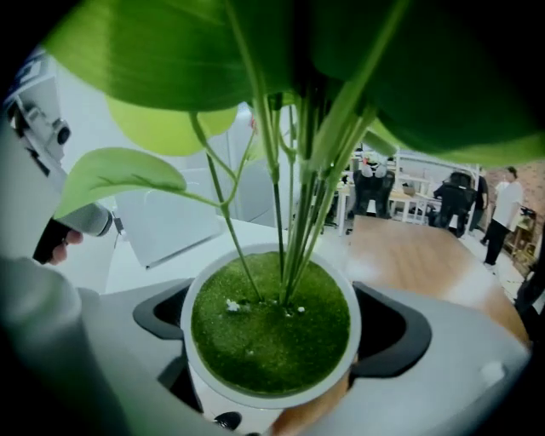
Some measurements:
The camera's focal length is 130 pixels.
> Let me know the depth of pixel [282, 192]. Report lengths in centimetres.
About 179.9 cm
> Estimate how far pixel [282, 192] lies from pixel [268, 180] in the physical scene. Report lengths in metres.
About 0.770 m
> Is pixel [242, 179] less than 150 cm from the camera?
Yes
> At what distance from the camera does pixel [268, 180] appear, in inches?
About 41.3 in
